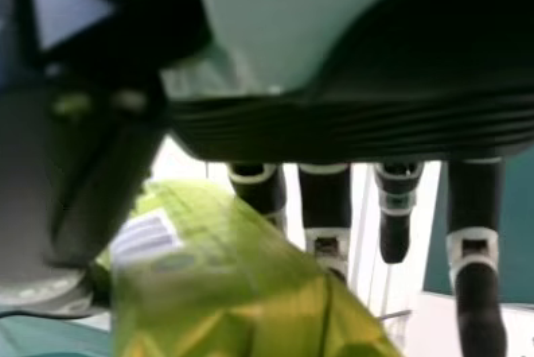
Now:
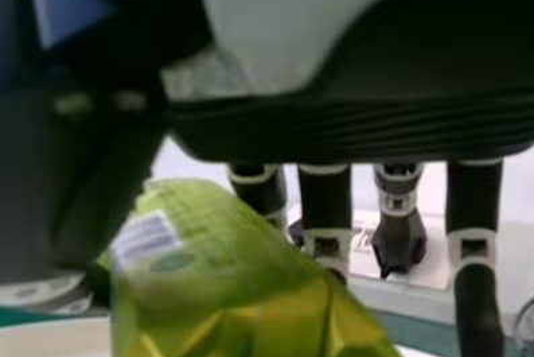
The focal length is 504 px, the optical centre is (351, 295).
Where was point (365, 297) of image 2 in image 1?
hidden
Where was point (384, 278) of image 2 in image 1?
hidden
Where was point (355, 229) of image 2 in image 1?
hidden
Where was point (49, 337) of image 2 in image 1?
out of view
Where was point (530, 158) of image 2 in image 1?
hidden
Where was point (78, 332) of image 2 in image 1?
out of view
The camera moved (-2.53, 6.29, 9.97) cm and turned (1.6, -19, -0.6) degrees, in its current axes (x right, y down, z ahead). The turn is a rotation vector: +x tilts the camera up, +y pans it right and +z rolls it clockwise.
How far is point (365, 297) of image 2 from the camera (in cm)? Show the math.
Same point in image 1: hidden, so can't triangulate
Estimated depth ~ 48.5 cm
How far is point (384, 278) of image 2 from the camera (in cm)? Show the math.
Same point in image 1: hidden, so can't triangulate
Estimated depth ~ 47.0 cm
